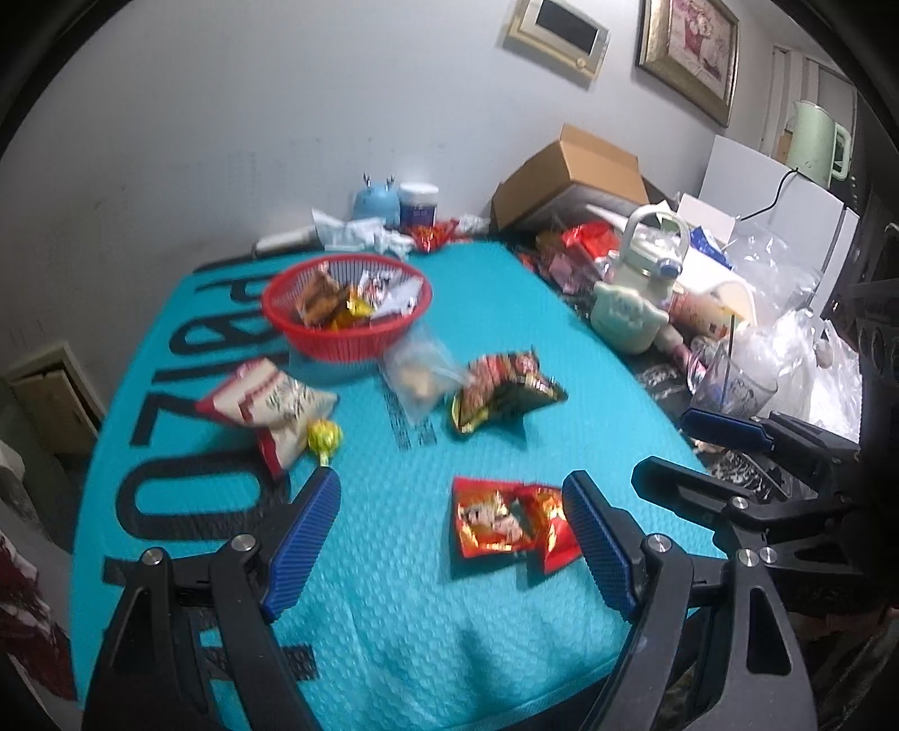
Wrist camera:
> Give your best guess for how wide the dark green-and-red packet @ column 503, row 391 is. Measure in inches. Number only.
3.2
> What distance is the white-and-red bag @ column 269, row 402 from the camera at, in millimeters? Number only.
224
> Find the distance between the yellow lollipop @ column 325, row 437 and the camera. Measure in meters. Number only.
0.245
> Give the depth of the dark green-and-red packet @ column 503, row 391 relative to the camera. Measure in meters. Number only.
0.278
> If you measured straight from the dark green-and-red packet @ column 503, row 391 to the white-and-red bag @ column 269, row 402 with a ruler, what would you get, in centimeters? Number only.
18.0
